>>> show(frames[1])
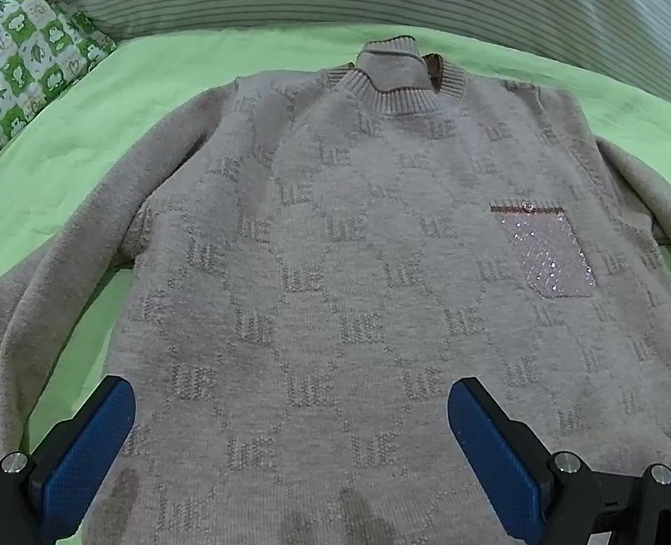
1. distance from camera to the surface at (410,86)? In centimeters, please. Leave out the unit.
35.6
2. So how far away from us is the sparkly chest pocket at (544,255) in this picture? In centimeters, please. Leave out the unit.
25.5
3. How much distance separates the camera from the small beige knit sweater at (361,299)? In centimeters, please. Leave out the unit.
23.3
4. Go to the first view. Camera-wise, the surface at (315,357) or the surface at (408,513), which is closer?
surface at (408,513)
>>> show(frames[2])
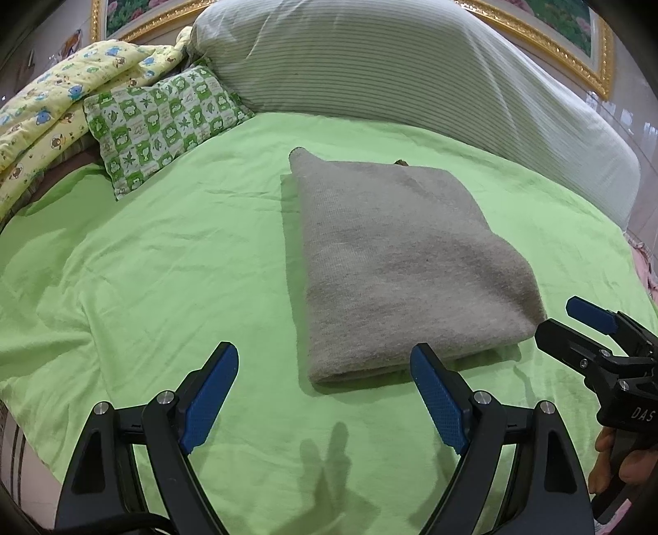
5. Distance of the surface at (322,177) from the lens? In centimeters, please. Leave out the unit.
27.5
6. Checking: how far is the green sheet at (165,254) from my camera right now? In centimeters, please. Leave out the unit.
26.0
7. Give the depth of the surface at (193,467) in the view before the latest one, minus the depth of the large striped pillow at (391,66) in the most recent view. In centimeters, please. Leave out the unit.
-19.8
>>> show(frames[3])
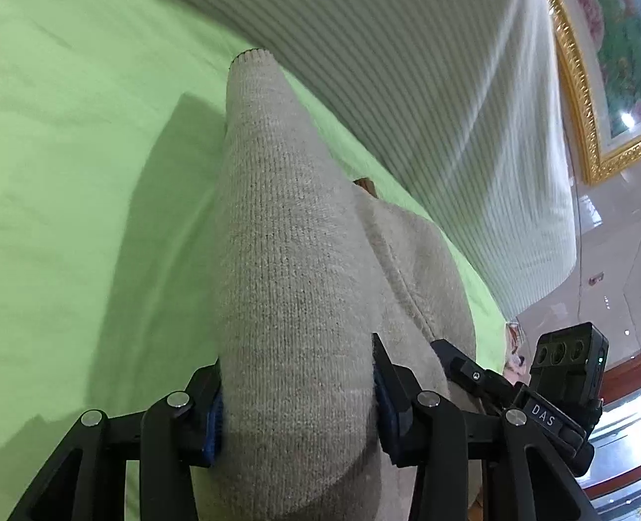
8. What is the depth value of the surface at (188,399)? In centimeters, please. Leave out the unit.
7.5
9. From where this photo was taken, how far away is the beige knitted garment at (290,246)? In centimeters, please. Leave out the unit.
9.9
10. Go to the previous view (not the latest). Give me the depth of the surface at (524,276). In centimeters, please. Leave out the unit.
17.9
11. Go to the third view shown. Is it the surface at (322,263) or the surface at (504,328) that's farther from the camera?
surface at (504,328)
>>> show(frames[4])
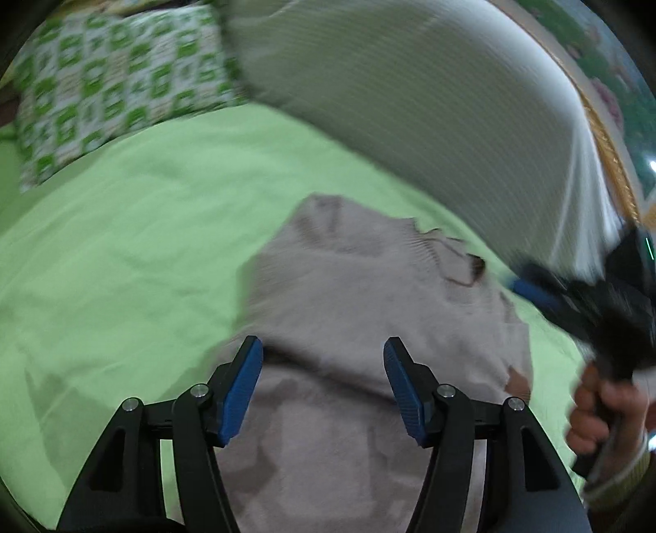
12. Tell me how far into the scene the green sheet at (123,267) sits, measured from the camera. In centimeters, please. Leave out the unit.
16.0
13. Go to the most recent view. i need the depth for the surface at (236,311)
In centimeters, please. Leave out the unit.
18.9
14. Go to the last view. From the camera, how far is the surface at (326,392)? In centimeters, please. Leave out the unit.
17.5
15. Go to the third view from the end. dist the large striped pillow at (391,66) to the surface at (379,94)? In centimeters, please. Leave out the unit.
7.4
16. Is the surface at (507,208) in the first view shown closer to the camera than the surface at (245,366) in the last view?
no
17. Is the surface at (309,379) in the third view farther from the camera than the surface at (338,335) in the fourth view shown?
no
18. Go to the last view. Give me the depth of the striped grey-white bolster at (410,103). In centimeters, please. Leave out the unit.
29.7
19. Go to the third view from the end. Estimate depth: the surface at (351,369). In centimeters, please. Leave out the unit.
16.4
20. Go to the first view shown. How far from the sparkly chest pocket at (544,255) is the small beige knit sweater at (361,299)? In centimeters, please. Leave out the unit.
14.1
